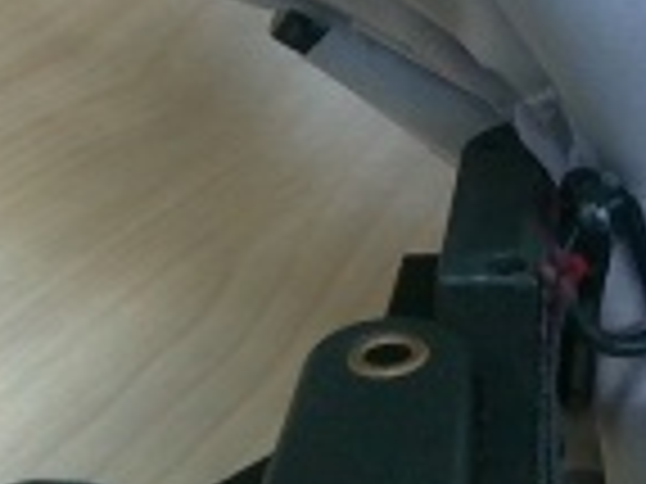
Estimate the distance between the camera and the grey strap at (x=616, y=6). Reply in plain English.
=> The estimated depth of the grey strap at (x=616, y=6) from the camera is 7.3 centimeters.
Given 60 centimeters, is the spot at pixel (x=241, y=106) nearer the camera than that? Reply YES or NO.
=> YES
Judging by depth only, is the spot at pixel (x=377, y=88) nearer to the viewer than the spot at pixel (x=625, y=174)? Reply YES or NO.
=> NO
